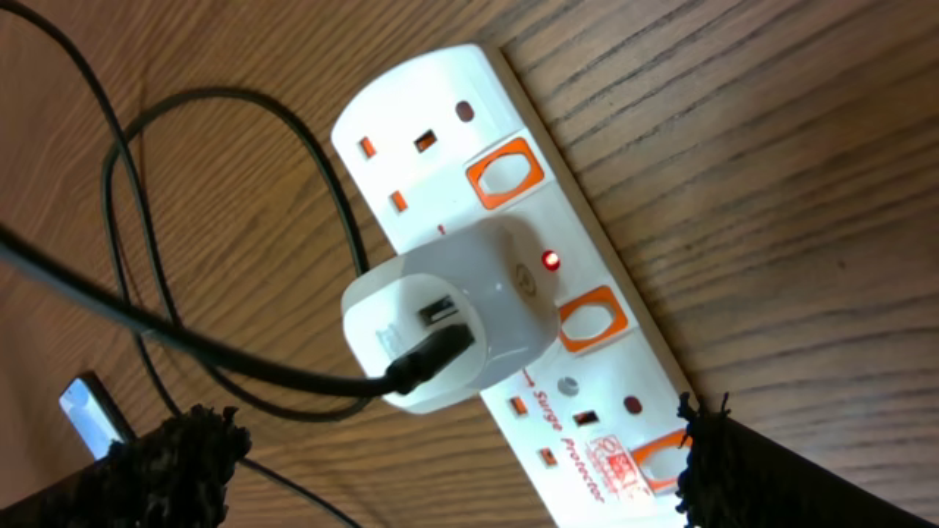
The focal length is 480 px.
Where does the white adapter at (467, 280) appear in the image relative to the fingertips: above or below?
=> Above.
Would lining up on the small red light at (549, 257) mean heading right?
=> Yes.
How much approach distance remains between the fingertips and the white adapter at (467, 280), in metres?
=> 0.043 metres.
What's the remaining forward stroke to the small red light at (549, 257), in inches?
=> 2.7 inches.
